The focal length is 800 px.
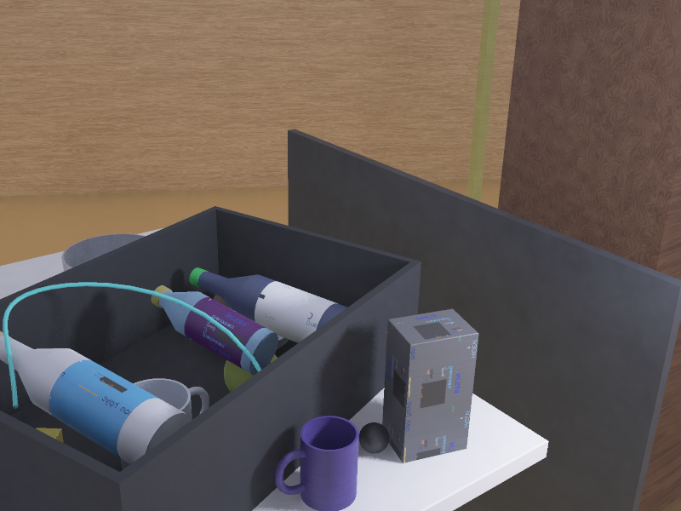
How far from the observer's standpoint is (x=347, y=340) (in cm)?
105.5

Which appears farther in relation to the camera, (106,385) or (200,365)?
(200,365)

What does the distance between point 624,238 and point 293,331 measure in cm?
92.9

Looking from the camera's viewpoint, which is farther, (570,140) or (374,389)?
(570,140)

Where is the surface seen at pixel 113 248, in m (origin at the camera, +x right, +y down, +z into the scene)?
(-0.414, -0.013, 1.468)

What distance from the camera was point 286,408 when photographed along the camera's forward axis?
961mm

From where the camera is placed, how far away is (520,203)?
1992 millimetres

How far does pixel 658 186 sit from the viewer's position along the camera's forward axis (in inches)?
66.13

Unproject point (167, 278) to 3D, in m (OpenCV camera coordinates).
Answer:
(-0.283, 0.038, 1.313)

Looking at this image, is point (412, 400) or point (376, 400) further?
point (376, 400)

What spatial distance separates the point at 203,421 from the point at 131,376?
41.3 centimetres

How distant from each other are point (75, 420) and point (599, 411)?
84.1 cm

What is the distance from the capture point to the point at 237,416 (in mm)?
875

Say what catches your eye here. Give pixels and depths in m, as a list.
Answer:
- bottle [94,399]: 0.889 m
- ball [374,438]: 1.030 m

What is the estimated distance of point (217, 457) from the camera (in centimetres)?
86.0

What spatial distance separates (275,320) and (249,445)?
30.6cm

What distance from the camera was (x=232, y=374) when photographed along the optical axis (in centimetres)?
111.1

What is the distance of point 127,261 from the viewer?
4.020 ft
